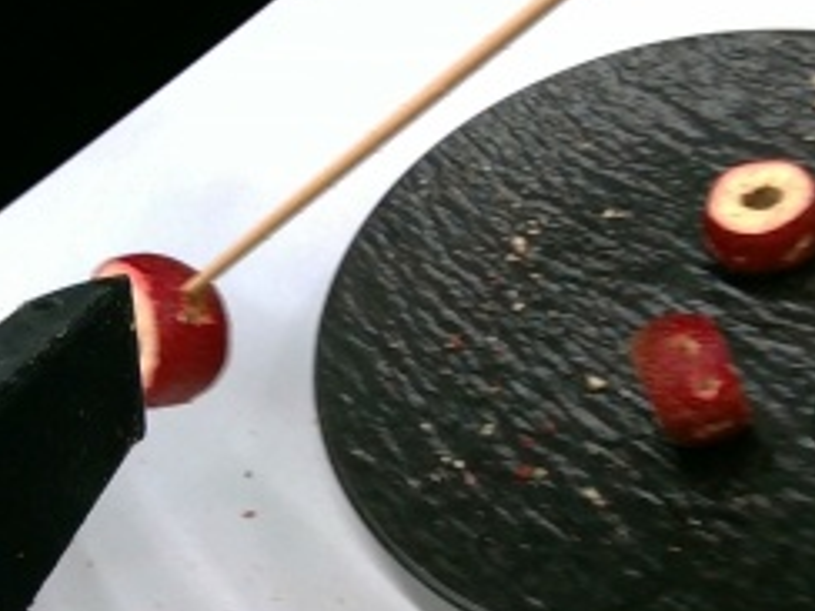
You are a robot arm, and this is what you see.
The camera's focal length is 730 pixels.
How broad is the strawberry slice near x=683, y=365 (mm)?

18 millimetres

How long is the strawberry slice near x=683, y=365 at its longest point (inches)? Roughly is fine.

1 inch

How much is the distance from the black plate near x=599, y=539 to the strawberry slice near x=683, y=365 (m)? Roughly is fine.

0.04 metres

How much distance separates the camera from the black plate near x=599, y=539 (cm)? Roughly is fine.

16 centimetres

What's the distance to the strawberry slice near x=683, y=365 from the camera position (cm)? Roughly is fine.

16 centimetres

